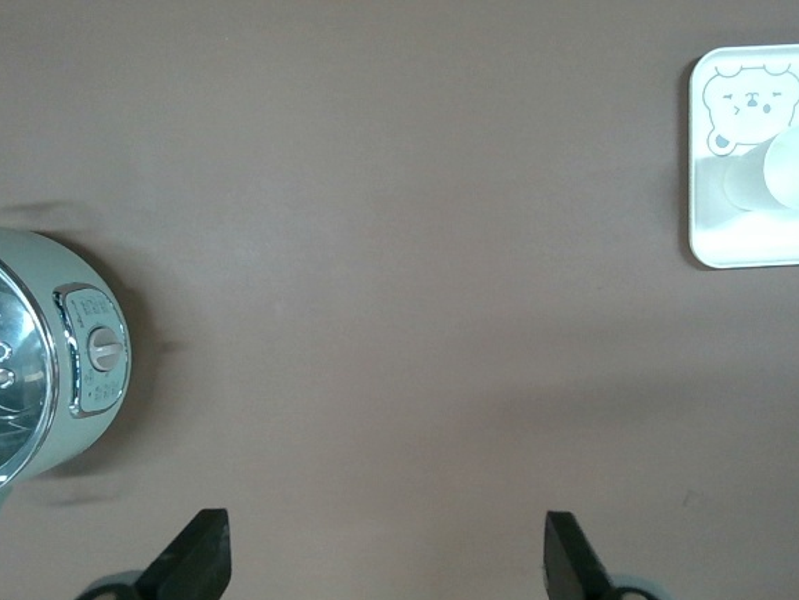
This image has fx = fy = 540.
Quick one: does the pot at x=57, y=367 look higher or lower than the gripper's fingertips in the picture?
Higher

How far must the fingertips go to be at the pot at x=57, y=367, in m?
About 0.40 metres

